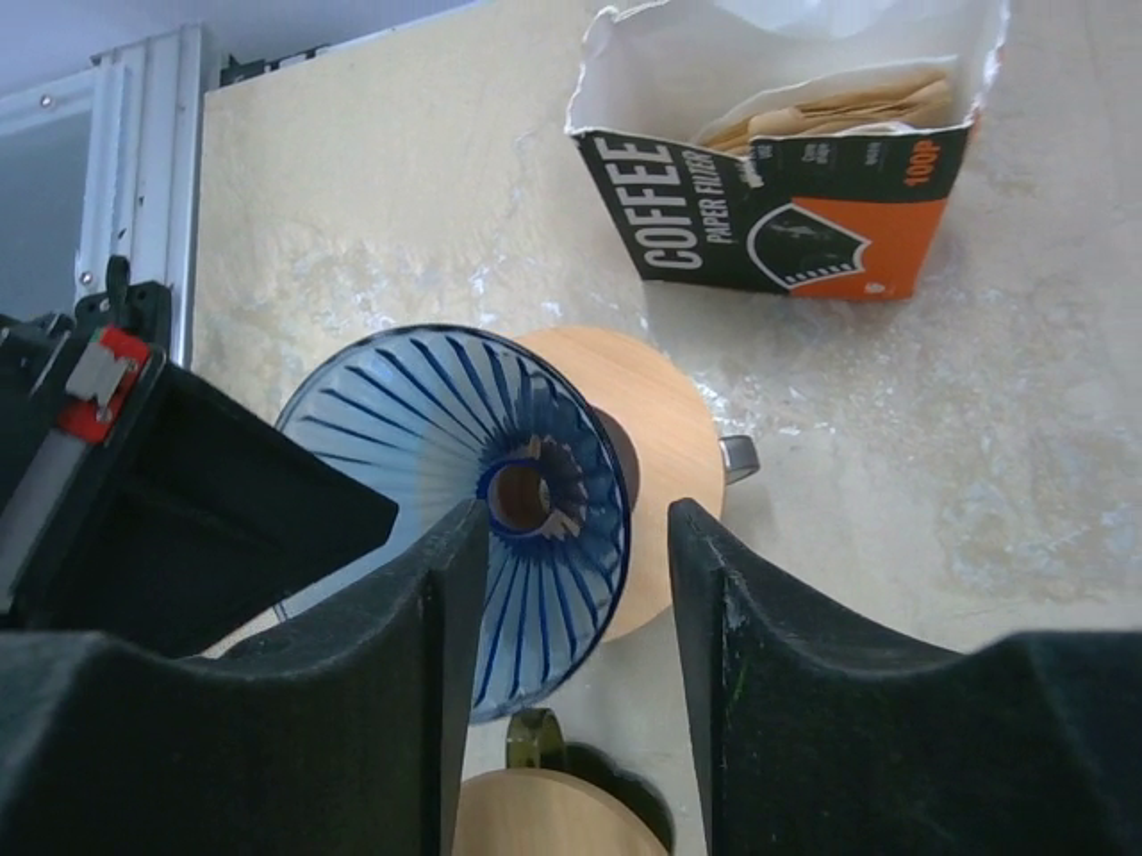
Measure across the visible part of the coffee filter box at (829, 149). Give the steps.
True span ≈ 12.8 cm
Endpoints: (580, 149), (964, 149)
Apparent span = 964 - 580 = 384 px
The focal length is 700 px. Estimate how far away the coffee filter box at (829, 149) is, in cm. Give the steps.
Depth = focal length * true span / apparent span = 700 * 12.8 / 384 = 23.3 cm
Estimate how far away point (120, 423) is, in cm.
12.2
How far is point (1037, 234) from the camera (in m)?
0.325
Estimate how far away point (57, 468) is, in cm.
11.3
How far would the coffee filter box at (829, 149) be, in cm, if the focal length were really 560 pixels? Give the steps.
Depth = focal length * true span / apparent span = 560 * 12.8 / 384 = 18.7 cm
